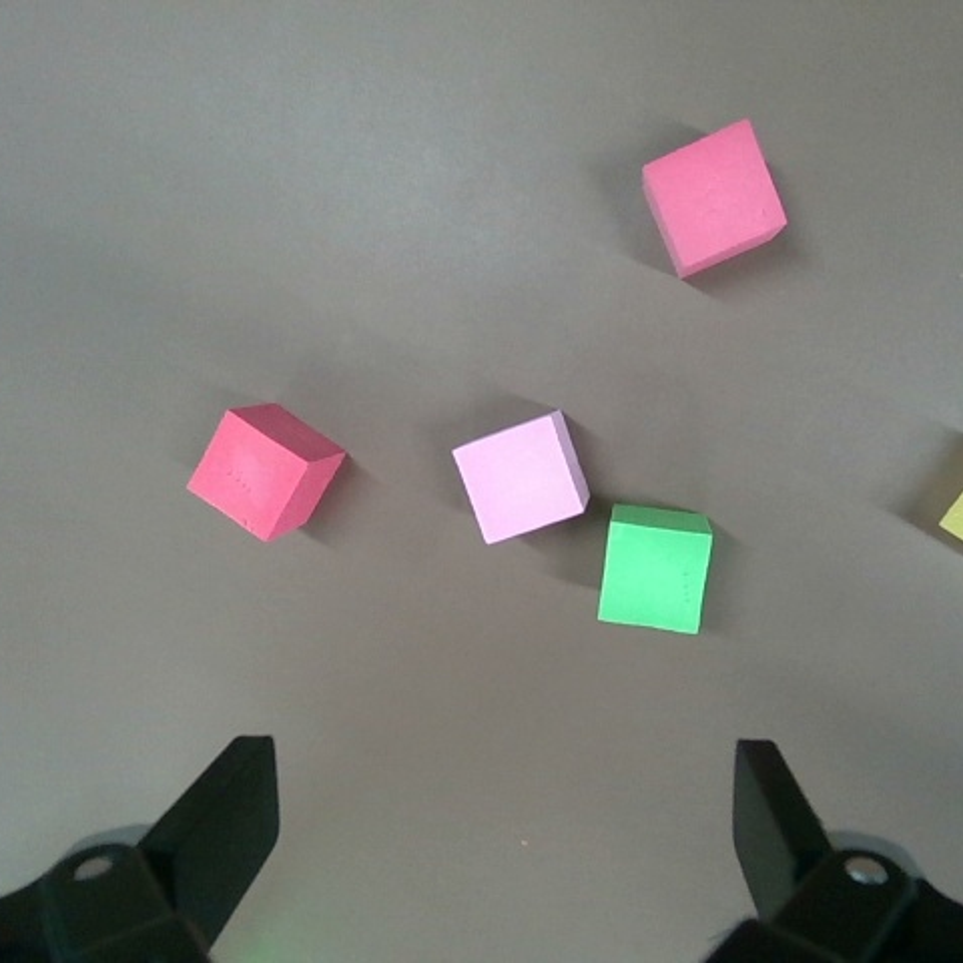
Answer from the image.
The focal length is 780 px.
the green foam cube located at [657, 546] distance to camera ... 0.454 meters
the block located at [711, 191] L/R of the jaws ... Right
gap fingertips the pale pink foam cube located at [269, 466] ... 0.361 meters
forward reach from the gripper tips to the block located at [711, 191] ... 0.271 meters
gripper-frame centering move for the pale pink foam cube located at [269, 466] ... Left 0.165 meters, then up 0.049 meters
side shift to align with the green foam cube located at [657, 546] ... Right 0.070 meters
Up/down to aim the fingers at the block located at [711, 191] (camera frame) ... Up
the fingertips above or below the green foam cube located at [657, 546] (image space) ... Below
